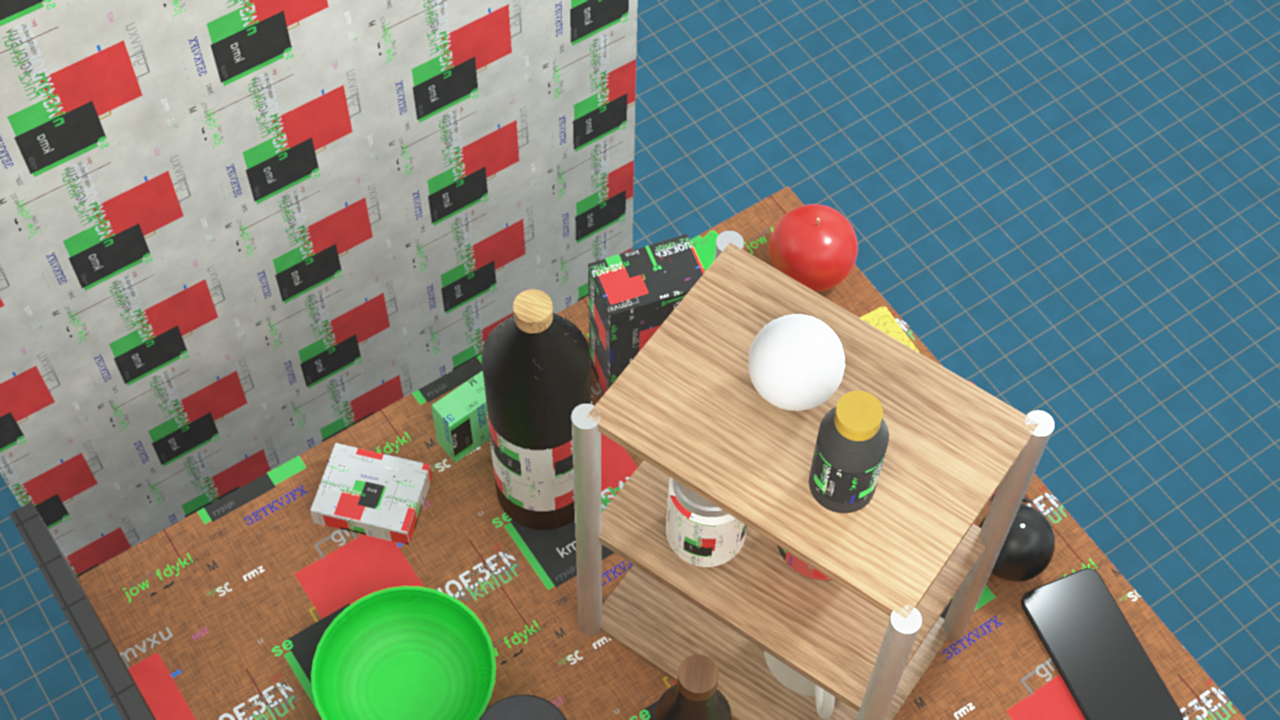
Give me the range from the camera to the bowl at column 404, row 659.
1.62 m
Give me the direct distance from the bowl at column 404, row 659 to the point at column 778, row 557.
0.36 m
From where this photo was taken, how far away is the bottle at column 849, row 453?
1.21 m
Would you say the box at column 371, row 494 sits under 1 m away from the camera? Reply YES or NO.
NO
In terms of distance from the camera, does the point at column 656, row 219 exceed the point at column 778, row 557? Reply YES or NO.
YES
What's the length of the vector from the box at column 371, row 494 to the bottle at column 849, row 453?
0.60 m
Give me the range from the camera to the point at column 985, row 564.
1.50 m
